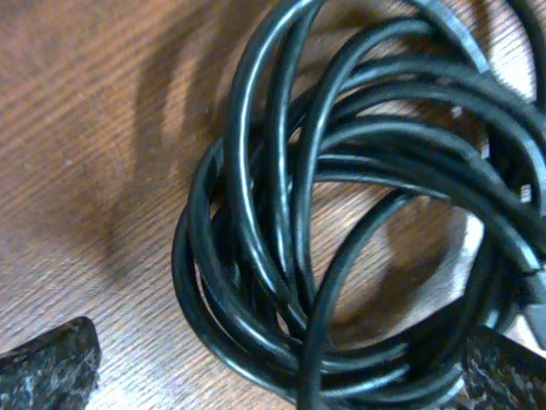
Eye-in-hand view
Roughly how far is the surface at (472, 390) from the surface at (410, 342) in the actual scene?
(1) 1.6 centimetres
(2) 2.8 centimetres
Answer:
(2) 2.8 centimetres
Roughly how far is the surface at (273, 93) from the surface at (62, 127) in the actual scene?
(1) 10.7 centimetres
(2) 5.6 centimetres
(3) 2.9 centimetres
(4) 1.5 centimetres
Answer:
(2) 5.6 centimetres
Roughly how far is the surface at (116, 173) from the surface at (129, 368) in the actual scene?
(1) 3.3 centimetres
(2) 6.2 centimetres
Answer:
(2) 6.2 centimetres
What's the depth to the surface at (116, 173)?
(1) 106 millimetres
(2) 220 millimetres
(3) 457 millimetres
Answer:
(1) 106 millimetres
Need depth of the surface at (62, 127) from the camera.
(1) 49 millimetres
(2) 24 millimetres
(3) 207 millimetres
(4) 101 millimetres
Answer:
(4) 101 millimetres
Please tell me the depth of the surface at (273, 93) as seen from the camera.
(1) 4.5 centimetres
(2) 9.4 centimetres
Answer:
(2) 9.4 centimetres
